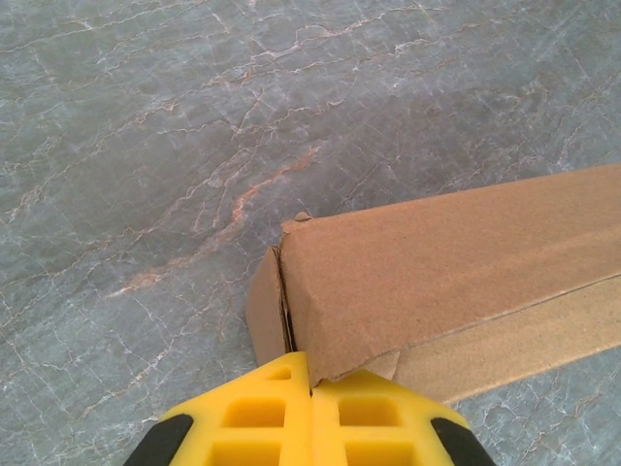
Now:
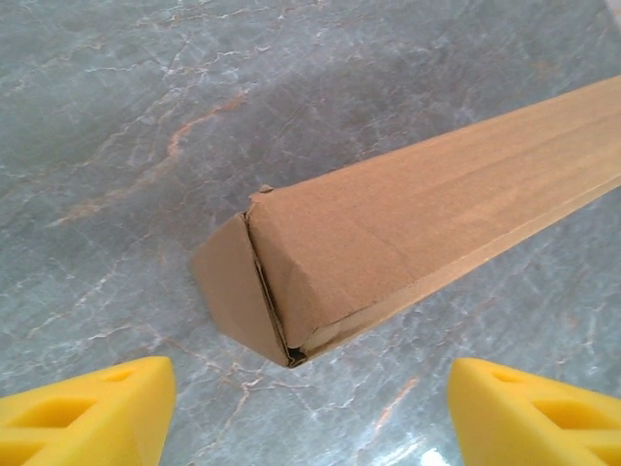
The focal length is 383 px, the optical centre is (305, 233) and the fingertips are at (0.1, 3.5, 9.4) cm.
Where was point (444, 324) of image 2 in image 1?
[538, 425]
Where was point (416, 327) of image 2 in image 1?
[502, 427]
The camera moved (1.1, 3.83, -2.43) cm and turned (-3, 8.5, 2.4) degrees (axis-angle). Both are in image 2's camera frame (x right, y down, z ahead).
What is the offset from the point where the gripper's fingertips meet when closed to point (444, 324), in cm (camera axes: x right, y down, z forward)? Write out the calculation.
Same point in image 1: (538, 425)
Lens distortion: small
Without the rotation = (538, 425) rotated by (3, -8.5, -2.4) degrees = (468, 380)
Disparity in y = 380 − 324 = 56 px
Pixels from centre = 380 − 233 = 147 px
Depth = (focal length × move down − pixels from centre × move ahead) ÷ disparity = (383 × 3.83 − 147 × (-2.43)) ÷ 56 = (1466.89 − (-357.21)) ÷ 56 = 1824.1 ÷ 56 = 32.6 cm
Right of the camera = (x − centre x) × depth ÷ focal length = (444 − 305) × 32.6 ÷ 383 = 11.8 cm
Down from the camera = (y − centre y) × depth ÷ focal length = (324 − 233) × 32.6 ÷ 383 = 7.7 cm
Offset = (right, down, depth) − fingertips = (11.8, 7.7, 32.6) − (0.1, 3.5, 9.4) = (11.7, 4.2, 23.2) cm
Between the fingers? no
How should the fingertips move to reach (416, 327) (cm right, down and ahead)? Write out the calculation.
Same point in image 1: (502, 427)
Lens distortion: small
Without the rotation = (502, 427) rotated by (3, -8.5, -2.4) degrees = (438, 385)
Disparity in y = 385 − 327 = 58 px
Pixels from centre = 385 − 233 = 152 px
Depth = (focal length × move down − pixels from centre × move ahead) ÷ disparity = (383 × 3.83 − 152 × (-2.43)) ÷ 58 = (1466.89 − (-369.36)) ÷ 58 = 1836.25 ÷ 58 = 31.7 cm
Right of the camera = (x − centre x) × depth ÷ focal length = (416 − 305) × 31.7 ÷ 383 = 9.2 cm
Down from the camera = (y − centre y) × depth ÷ focal length = (327 − 233) × 31.7 ÷ 383 = 7.8 cm
Offset = (right, down, depth) − fingertips = (9.2, 7.8, 31.7) − (0.1, 3.5, 9.4) = (9.1, 4.3, 22.3) cm
Between the fingers? no
